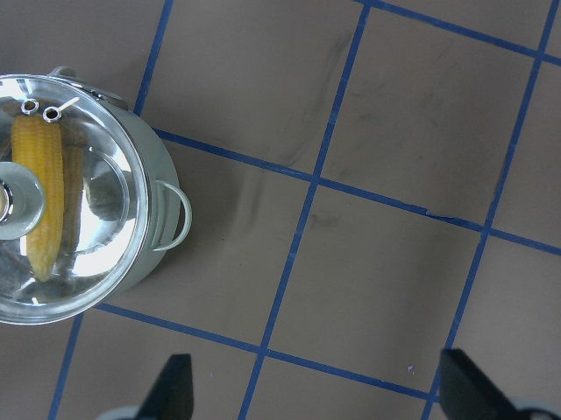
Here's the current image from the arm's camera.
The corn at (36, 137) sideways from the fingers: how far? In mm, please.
left by 263mm
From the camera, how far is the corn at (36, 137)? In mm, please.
about 410mm
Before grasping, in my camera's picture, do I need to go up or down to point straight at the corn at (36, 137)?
up
